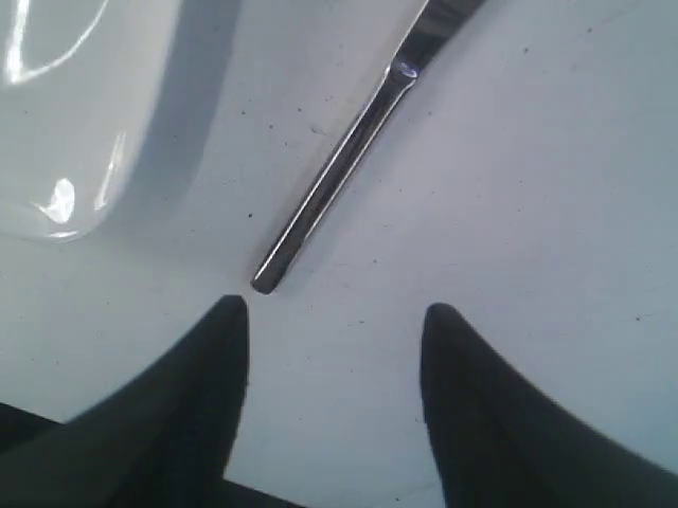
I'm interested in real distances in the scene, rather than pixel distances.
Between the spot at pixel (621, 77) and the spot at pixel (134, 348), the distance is 0.221 m.
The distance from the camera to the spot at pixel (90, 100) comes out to 0.191 m.
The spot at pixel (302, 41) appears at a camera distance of 0.177 m.
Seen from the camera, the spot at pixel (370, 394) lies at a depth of 0.239 m.
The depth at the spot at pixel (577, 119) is 0.180 m.
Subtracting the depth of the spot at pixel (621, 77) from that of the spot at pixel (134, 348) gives 0.062 m.
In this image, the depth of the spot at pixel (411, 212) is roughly 0.198 m.
